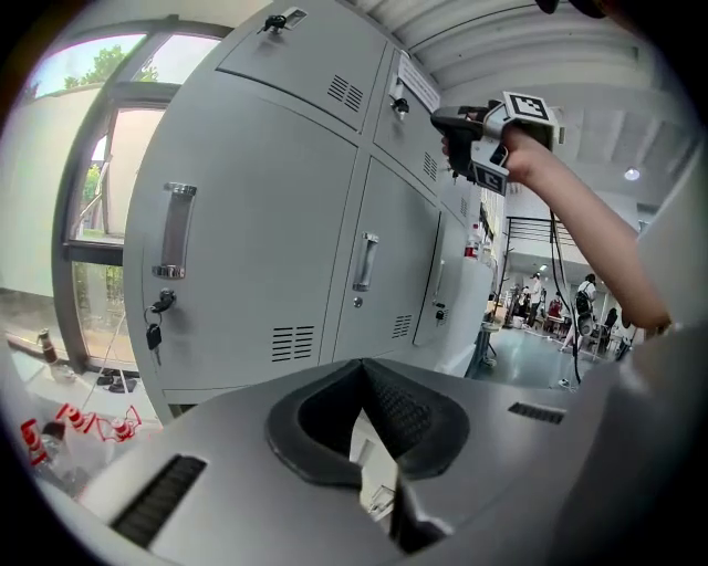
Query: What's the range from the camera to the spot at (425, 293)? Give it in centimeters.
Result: 48.1
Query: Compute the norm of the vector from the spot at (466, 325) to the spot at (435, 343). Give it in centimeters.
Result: 23.8
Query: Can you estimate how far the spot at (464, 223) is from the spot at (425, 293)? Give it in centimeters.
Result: 37.6
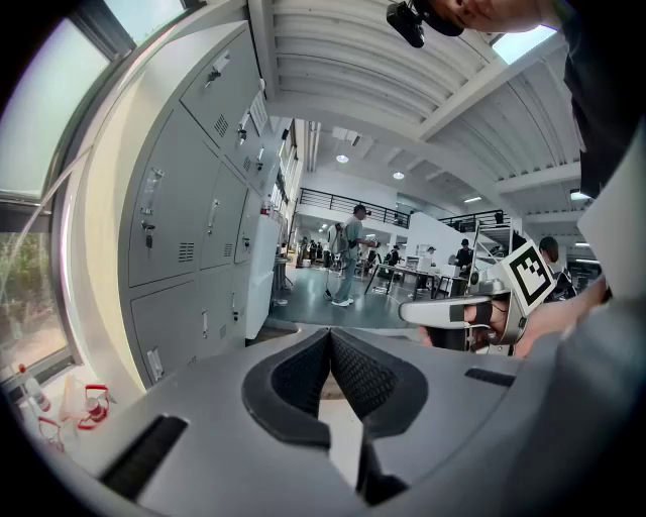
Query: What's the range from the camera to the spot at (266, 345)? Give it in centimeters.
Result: 7.7
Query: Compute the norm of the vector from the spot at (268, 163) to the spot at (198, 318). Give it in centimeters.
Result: 105.7
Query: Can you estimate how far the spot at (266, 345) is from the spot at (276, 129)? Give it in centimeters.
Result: 282.7
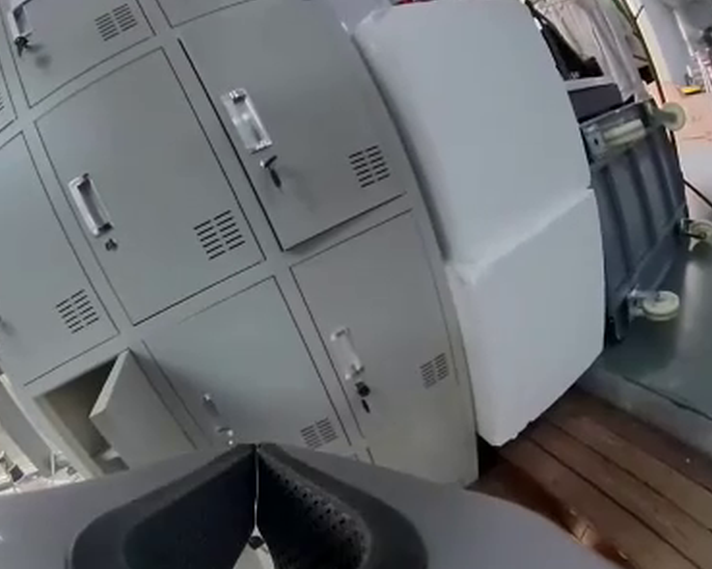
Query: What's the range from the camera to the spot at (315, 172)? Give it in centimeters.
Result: 48.2
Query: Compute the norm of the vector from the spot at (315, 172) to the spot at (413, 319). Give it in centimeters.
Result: 34.5
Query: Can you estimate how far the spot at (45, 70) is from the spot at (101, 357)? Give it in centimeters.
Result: 55.3
